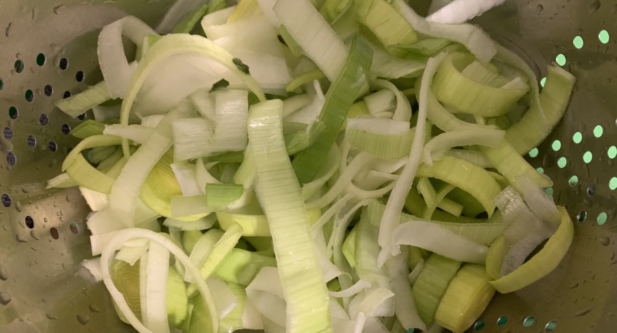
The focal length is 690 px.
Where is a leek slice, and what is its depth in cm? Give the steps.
Position in the image: (409, 166)
Opposite edges: (379, 264), (437, 57)
Size in the image = √((437 − 379)² + (264 − 57)²) = 215 px
Real size ≈ 8.0 cm
Distance from the camera = focal length × real size ÷ size in the image = 690 × 8.0 ÷ 215 = 25.7 cm
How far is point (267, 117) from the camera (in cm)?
25.2
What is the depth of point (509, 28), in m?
0.27
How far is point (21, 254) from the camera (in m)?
0.25
